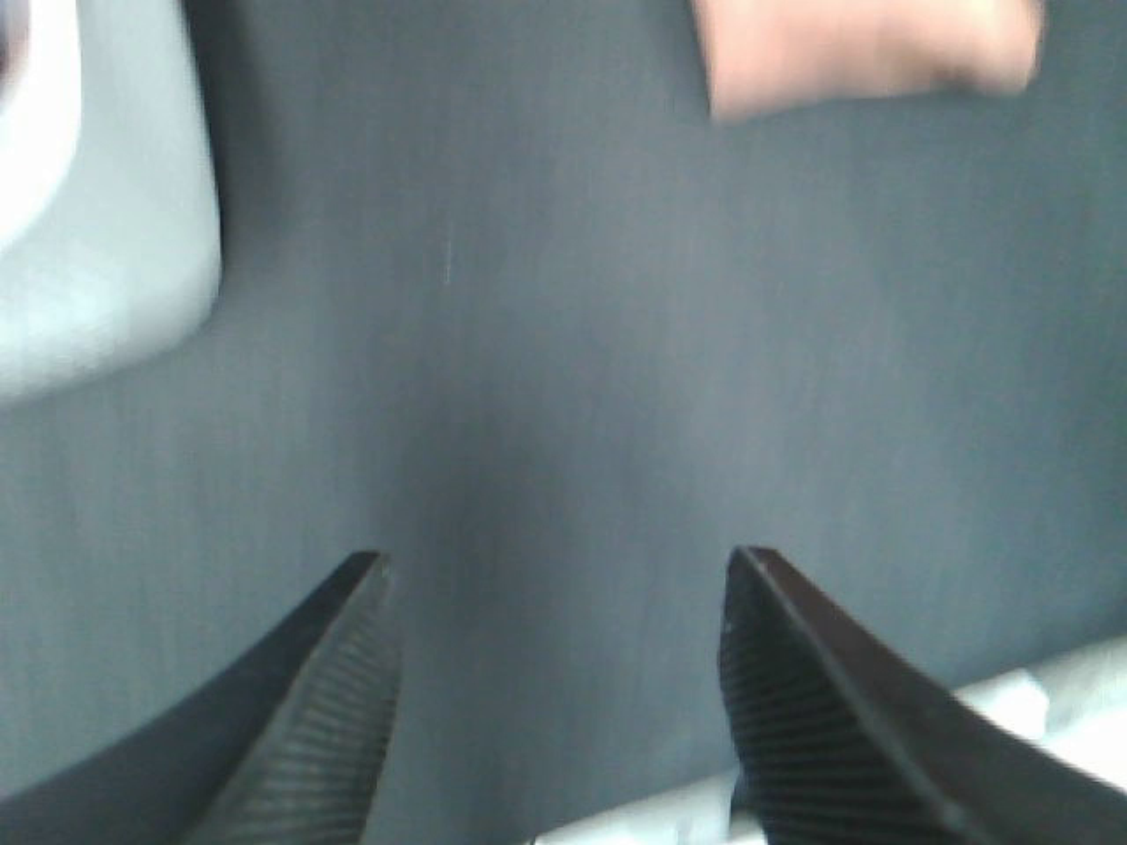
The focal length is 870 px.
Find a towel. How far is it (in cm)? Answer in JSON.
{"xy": [869, 50], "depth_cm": 45.5}
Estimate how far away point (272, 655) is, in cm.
8.8
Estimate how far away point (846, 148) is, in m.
0.45
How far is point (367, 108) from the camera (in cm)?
41.9
